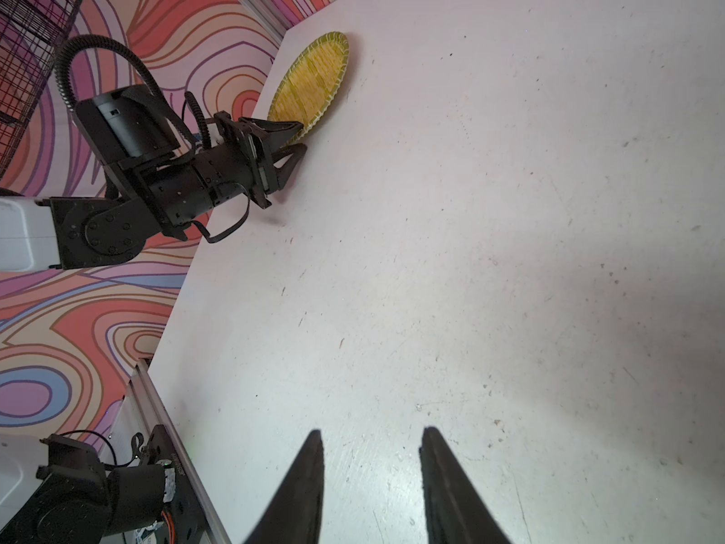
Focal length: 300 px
For my depth test, please say which of the point at (x=291, y=503) and the point at (x=86, y=277) is the farther object.
=> point at (x=86, y=277)
For my depth test, please say which of the point at (x=401, y=514) and the point at (x=514, y=40) is the farther object.
=> point at (x=514, y=40)
For my depth test, please say which of the point at (x=601, y=118) and the point at (x=496, y=118) is the farther object.
=> point at (x=496, y=118)
Let me know the depth of the point at (x=614, y=145). I need it in cm. Leave out the unit.
=> 19.4
Give the 3D distance separating the point at (x=291, y=503) and the point at (x=601, y=118). I need it in cm. Leave out the unit.
=> 26.9
